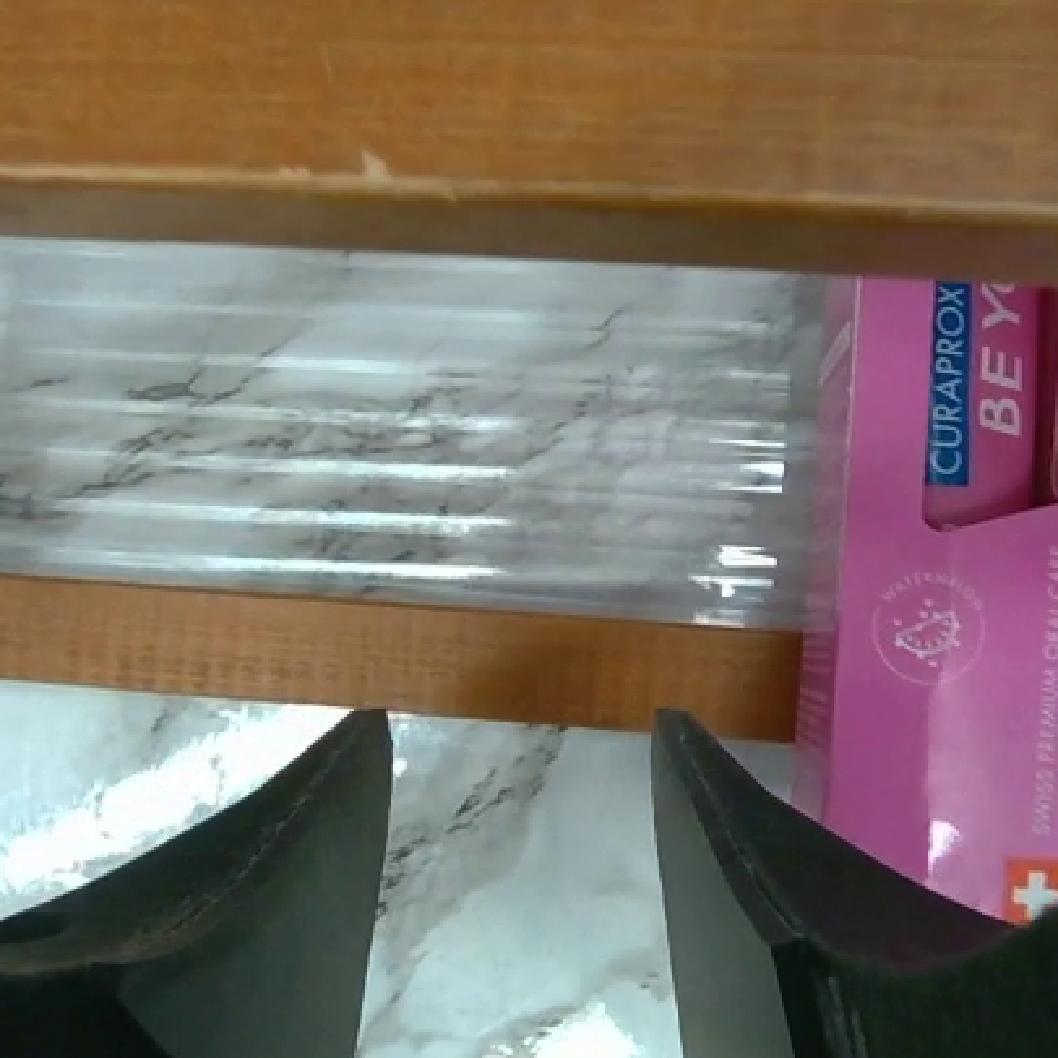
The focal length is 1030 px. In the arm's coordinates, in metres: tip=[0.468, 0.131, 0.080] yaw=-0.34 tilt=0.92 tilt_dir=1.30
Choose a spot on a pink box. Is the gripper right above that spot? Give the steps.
Pink box: pixel (936, 728)
Where the gripper would land: (542, 721)
Offset right in the image ≈ 0.060 m
Offset up in the image ≈ 0.001 m
Image right, in the arm's axes = (cos(yaw), sin(yaw)) = (cos(-0.34), sin(-0.34)) = (0.943, -0.333)
Image up, in the arm's axes = (-sin(yaw), cos(yaw)) = (0.333, 0.943)
Move = offset right * image right + offset up * image up = 0.060 * (0.943, -0.333) + 0.001 * (0.333, 0.943) = (0.057, -0.019) m
New position = tip + move = (0.468, 0.131) + (0.057, -0.019) = (0.525, 0.112) m
Length of the move = sqrt(0.057^2 + (-0.019)^2) = 0.060 m
Lined up (within 0.02 m)? 0.060 >= 0.02, so no
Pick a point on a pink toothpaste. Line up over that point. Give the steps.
Pink toothpaste: pixel (983, 324)
Where the gripper would land: (542, 721)
Offset right in the image ≈ 0.070 m
Offset up in the image ≈ 0.061 m
Image right, in the arm's axes = (cos(yaw), sin(yaw)) = (cos(-0.34), sin(-0.34)) = (0.943, -0.333)
Image up, in the arm's axes = (-sin(yaw), cos(yaw)) = (0.333, 0.943)
Move = offset right * image right + offset up * image up = 0.070 * (0.943, -0.333) + 0.061 * (0.333, 0.943) = (0.086, 0.034) m
New position = tip + move = (0.468, 0.131) + (0.086, 0.034) = (0.554, 0.165) m
Length of the move = sqrt(0.086^2 + 0.034^2) = 0.092 m
Lined up already (within 0.02 m)? 0.092 >= 0.02, so no
